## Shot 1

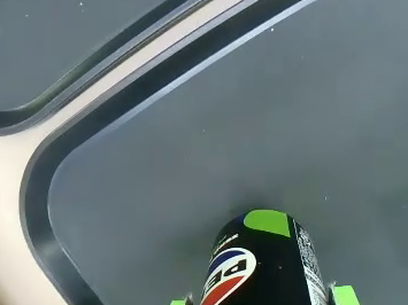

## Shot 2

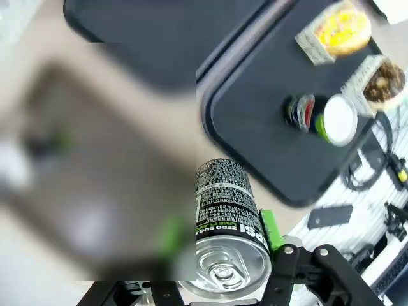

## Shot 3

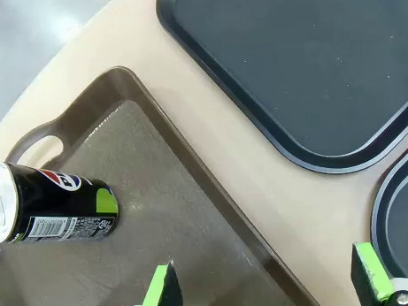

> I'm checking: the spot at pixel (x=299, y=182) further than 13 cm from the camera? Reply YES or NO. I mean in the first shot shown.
YES
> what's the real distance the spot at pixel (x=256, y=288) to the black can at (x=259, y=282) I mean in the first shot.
The distance separating the spot at pixel (x=256, y=288) and the black can at (x=259, y=282) is roughly 0.4 cm.
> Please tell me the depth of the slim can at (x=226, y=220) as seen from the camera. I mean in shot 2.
The slim can at (x=226, y=220) lies at roughly 11.5 cm from the camera.
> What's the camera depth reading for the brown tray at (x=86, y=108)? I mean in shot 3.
Looking through the camera, the brown tray at (x=86, y=108) is about 28.4 cm away.
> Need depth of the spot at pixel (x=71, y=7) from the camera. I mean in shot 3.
The camera's distance to the spot at pixel (x=71, y=7) comes out to 113.8 cm.
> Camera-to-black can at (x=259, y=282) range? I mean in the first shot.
The black can at (x=259, y=282) sits 13.3 cm from the camera.
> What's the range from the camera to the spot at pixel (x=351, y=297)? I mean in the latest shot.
From the lens, the spot at pixel (x=351, y=297) is about 20.8 cm away.
